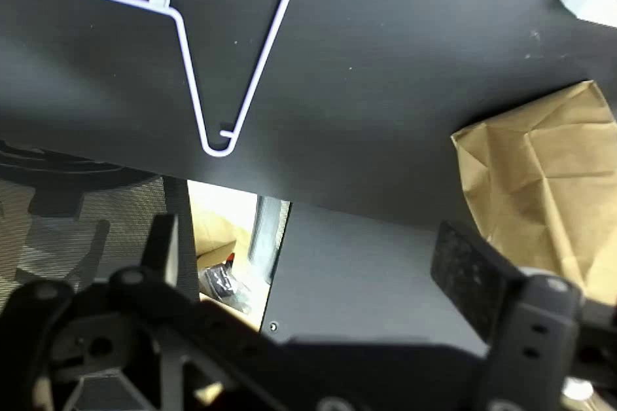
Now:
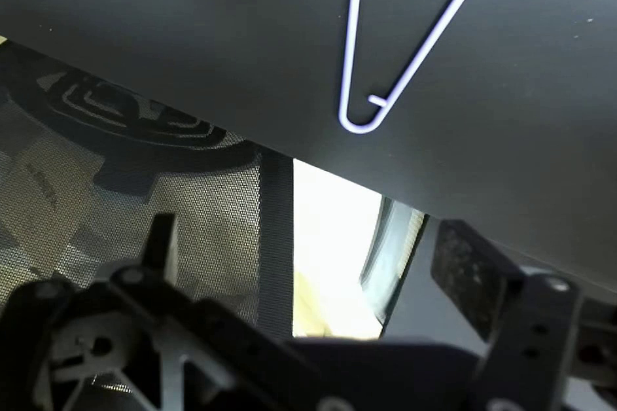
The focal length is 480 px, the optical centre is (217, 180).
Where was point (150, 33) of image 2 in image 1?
[44, 107]
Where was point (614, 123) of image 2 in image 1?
[388, 127]
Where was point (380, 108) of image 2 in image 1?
[230, 138]
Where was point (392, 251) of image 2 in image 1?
[269, 231]
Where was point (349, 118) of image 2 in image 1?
[211, 147]
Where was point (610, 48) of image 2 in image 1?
[368, 82]
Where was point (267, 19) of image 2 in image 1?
[130, 89]
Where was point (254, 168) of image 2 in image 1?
[158, 180]
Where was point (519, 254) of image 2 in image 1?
[359, 217]
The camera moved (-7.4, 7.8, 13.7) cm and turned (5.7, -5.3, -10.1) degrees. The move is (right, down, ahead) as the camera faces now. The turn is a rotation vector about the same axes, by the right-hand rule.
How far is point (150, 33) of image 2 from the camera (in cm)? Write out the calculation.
Same point in image 1: (44, 107)
Lens distortion: small
With the camera's turn undone = (44, 107) rotated by (-5.7, 5.3, 10.1) degrees = (105, 132)
Shift in y = 132 − 33 = 99 px
Pixels from centre = 132 − 180 = -48 px
Depth = (focal length × move down − pixels from centre × move ahead) / shift = (480 × 7.8 − (-48) × 13.7) / 99 = (3744 − (-657.6)) / 99 = 4401.6 / 99 = 44.5 cm
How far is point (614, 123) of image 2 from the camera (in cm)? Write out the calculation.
Same point in image 1: (388, 127)
Lens distortion: small
With the camera's turn undone = (388, 127) rotated by (-5.7, 5.3, 10.1) degrees = (442, 209)
Shift in x = 442 − 614 = -172 px
Pixels from centre = 442 − 217 = 225 px
Depth = (focal length × move right − pixels from centre × move ahead) / shift = (480 × (-7.4) − 225 × 13.7) / (-172) = (-3552 − 3082.5) / (-172) = -6634.5 / (-172) = 38.6 cm
